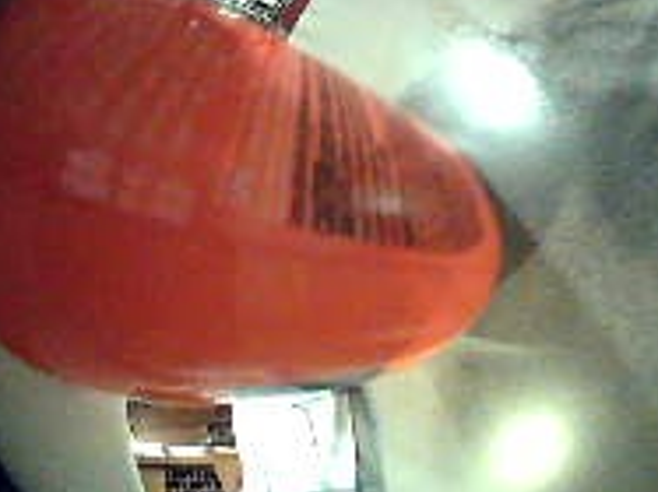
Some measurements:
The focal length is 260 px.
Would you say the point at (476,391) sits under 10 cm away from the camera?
Yes.
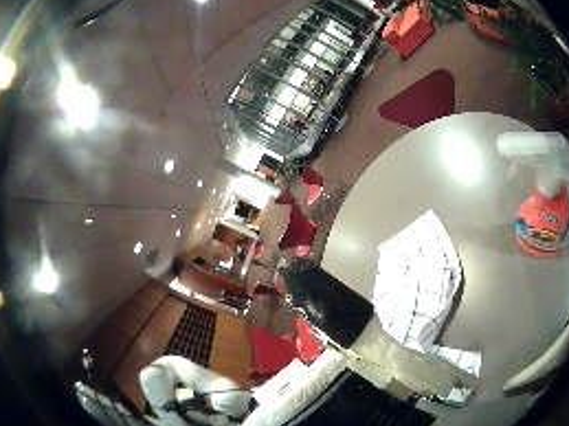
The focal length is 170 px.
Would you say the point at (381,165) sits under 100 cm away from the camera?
Yes.
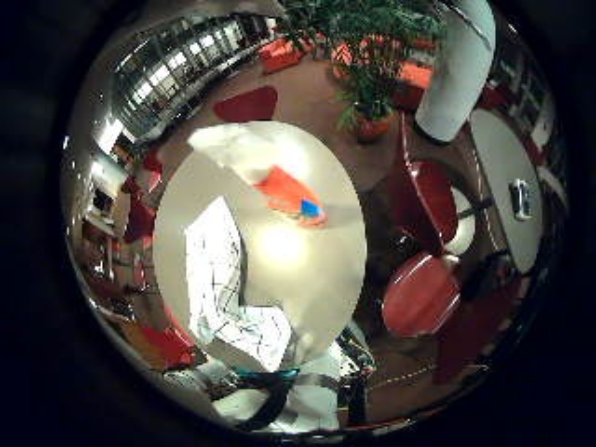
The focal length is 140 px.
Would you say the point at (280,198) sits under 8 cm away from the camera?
No.
